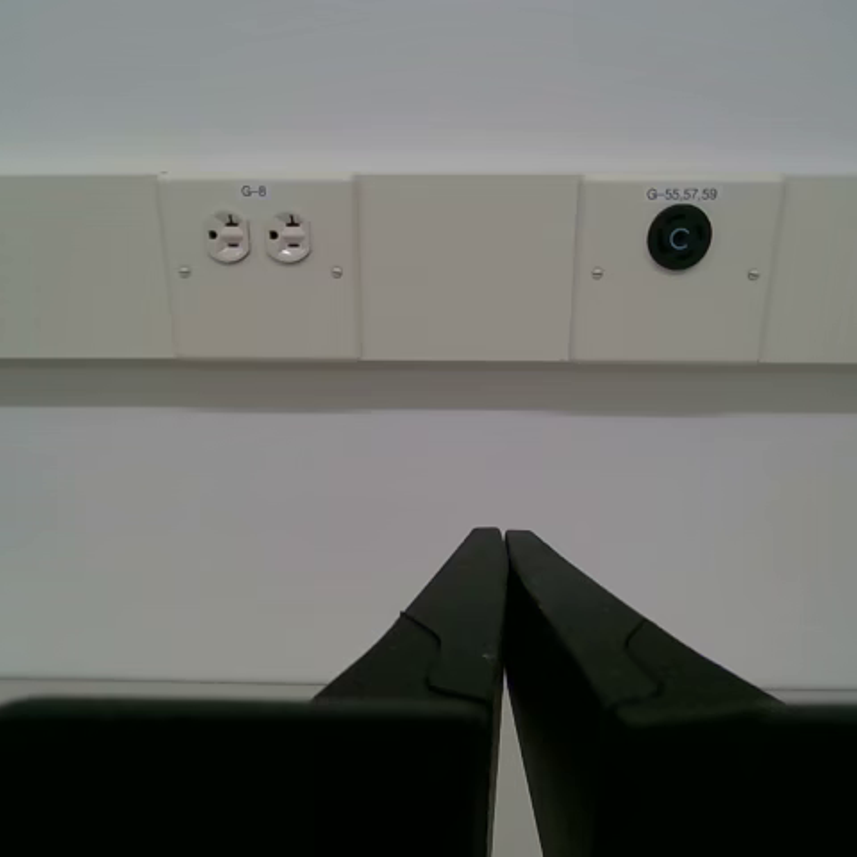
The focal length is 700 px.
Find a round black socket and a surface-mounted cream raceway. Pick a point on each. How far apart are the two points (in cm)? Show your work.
Round black socket: at (677, 238), depth ≈ 43.6 cm
Surface-mounted cream raceway: at (18, 268), depth ≈ 43.4 cm
Difference across the image ≈ 41.2 cm
Depth difference = 43.6 - 43.4 = 0.2 cm
Straight-line distance = √(difference across the image² + depth difference²) = √(41.2² + 0.2²) = 41.2 cm
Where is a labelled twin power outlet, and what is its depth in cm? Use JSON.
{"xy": [259, 238], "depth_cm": 43.0}
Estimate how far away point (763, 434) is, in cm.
53.0
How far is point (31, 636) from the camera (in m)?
0.56
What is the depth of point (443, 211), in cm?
42.7
